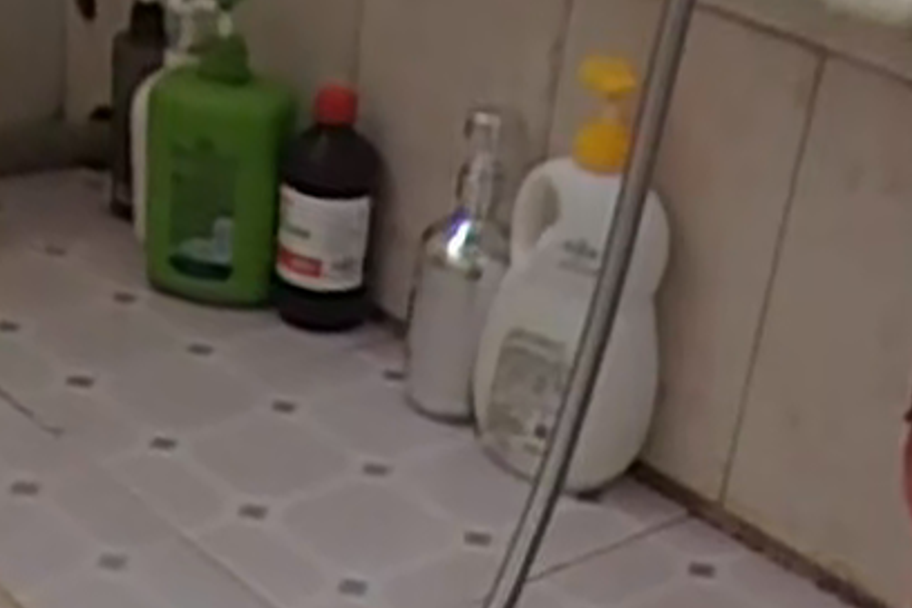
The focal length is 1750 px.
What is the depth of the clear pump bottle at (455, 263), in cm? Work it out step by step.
Edges: (500, 108), (422, 414)
Physical size ≈ 21.2 cm
Size in pixels = √((500 - 422)² + (414 - 108)²) = 316 px
Distance from the camera = focal length · physical size / size in pixels = 1750 · 21.2 / 316 = 117.4 cm
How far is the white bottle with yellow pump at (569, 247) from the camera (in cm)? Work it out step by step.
Edges: (626, 59), (522, 477)
Physical size ≈ 27.5 cm
Size in pixels = √((626 - 522)² + (477 - 59)²) = 431 px
Distance from the camera = focal length · physical size / size in pixels = 1750 · 27.5 / 431 = 111.7 cm
